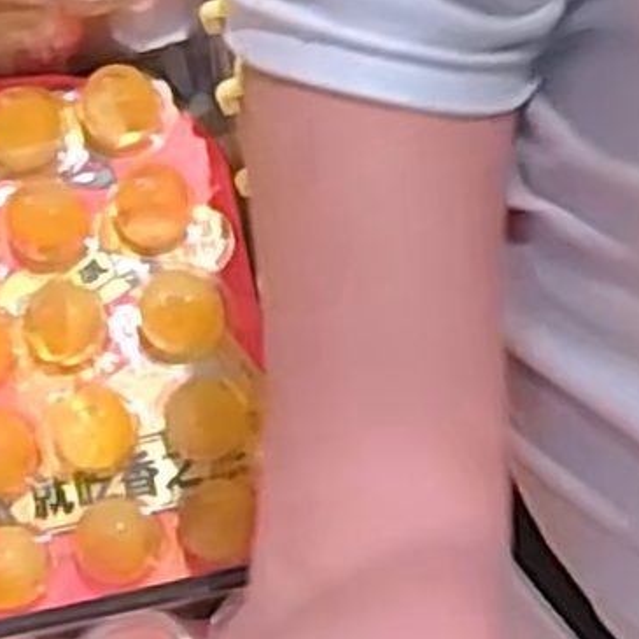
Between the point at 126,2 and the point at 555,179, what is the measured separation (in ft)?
1.265

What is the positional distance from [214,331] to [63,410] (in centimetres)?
8.8

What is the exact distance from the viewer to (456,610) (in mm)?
297

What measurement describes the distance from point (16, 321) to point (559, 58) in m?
0.396

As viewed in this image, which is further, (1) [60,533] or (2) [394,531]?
(1) [60,533]

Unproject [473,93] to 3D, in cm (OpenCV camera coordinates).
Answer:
(3.8, -5.6, 31.4)

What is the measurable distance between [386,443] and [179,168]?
1.322 feet

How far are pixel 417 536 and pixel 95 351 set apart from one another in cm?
38.3

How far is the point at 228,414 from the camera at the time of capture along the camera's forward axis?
64.8 cm

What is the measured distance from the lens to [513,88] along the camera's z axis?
32.2 cm

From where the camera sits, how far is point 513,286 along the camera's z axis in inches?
13.24

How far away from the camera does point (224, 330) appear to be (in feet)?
2.155

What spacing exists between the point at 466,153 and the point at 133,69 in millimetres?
395

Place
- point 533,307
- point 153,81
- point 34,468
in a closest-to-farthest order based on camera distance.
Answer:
point 533,307 → point 34,468 → point 153,81

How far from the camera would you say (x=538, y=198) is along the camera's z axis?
328 millimetres

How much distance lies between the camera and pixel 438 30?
30.3 cm

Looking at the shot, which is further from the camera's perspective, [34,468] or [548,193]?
[34,468]

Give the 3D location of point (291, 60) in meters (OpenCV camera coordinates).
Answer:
(-0.007, -0.064, 0.311)

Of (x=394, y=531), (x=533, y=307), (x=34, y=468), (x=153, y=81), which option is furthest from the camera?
(x=153, y=81)

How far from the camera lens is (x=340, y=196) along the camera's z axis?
0.299m

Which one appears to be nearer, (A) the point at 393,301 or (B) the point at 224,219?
(A) the point at 393,301

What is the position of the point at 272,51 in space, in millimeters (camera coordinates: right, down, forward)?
(-12, -67, 315)

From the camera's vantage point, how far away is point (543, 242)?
0.328m
